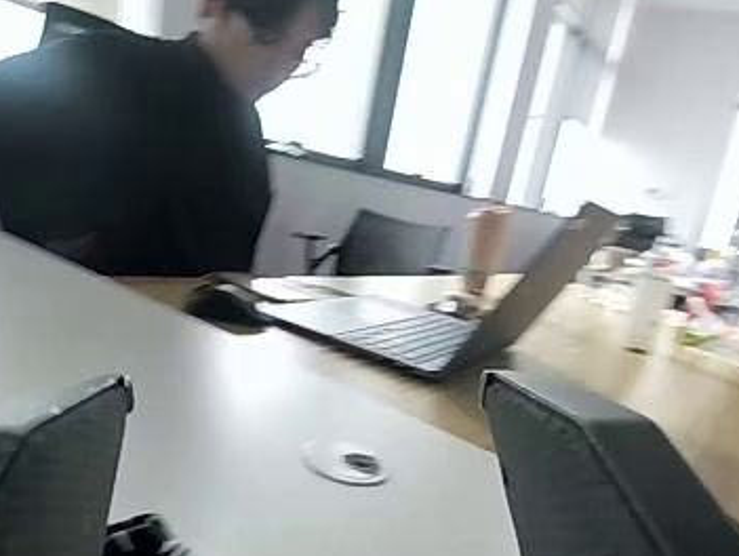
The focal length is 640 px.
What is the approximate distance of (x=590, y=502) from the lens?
69 mm

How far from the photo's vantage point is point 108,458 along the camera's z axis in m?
0.09

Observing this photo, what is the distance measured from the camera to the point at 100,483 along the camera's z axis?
0.08 meters

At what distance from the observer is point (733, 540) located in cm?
6.0

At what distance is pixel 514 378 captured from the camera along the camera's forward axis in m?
0.09

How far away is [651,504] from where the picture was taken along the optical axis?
0.06 meters
